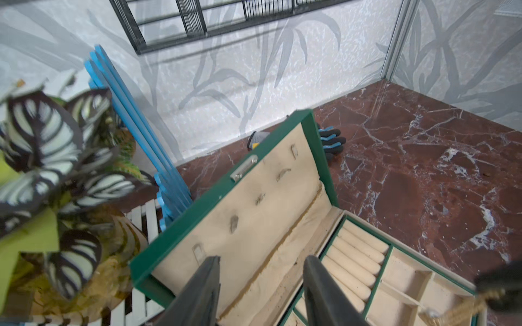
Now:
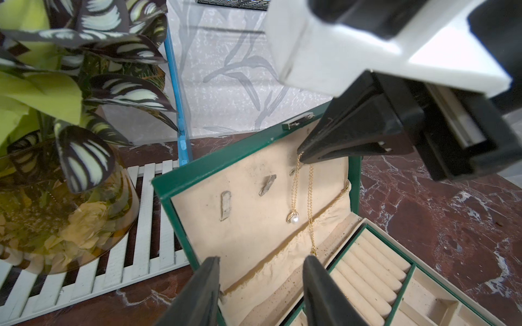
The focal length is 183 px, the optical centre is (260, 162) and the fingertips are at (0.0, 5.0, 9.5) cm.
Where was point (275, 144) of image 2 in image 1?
[229, 193]
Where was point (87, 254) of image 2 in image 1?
[114, 299]
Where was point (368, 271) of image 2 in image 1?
[350, 261]
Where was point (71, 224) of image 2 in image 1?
[93, 282]
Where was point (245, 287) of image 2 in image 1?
[237, 307]
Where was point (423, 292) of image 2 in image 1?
[403, 267]
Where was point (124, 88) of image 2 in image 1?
[94, 180]
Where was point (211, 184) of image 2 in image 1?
[181, 245]
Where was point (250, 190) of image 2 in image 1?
[219, 233]
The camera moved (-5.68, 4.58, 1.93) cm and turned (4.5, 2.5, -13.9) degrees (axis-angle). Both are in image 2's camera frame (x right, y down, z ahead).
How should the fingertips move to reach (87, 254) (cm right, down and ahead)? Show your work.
In image 1: (114, 299)
Lens distortion: small, but non-square pixels can throw off triangulation
Depth by eye ~ 23.5 cm
Right of the camera ~ -22.3 cm
Down from the camera ~ 11.1 cm
From the fingertips = (right, down, depth) - fingertips = (-22.3, 11.1, 23.5) - (0.0, 5.0, 9.5) = (-22.3, 6.1, 14.0) cm
Between the fingers? no
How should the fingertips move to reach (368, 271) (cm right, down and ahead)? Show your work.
In image 1: (350, 261)
Lens distortion: small
Without the rotation = (350, 261) rotated by (-4.5, -2.5, 13.9) degrees = (316, 297)
Parallax in x = 316 - 368 = -52 px
Pixels from centre = 316 - 260 = 56 px
Depth = (focal length * move right - pixels from centre * move ahead) / parallax = (183 * (-5.68) - 56 * 1.93) / (-52) = (-1039.44 - 108.08) / (-52) = -1147.52 / (-52) = 22.1 cm
Right of the camera ~ 13.1 cm
Down from the camera ~ 12.4 cm
From the fingertips = (right, down, depth) - fingertips = (13.1, 12.4, 22.1) - (0.0, 5.0, 9.5) = (13.1, 7.4, 12.6) cm
Between the fingers? no
